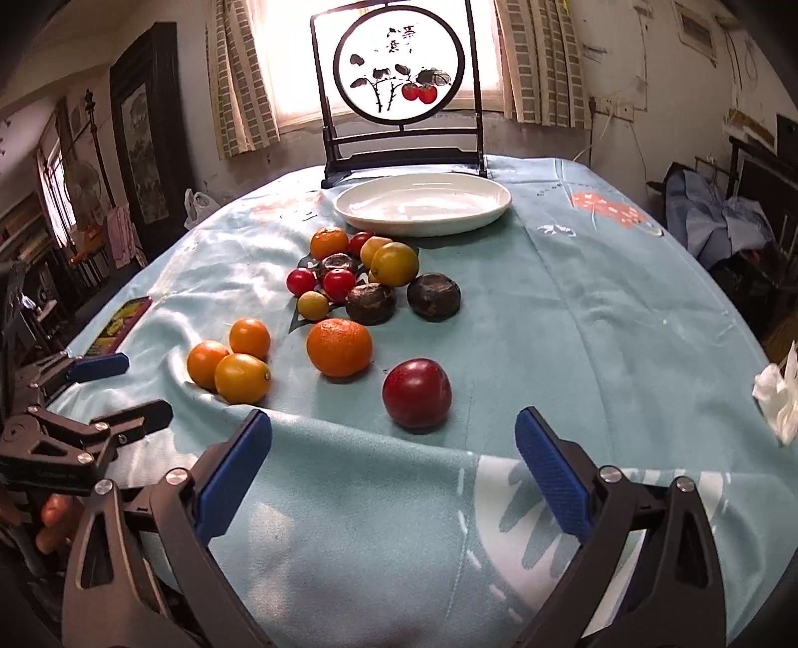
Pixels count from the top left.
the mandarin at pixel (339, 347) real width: 45 mm
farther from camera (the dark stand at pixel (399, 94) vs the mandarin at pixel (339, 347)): the dark stand
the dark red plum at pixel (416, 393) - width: 38 mm
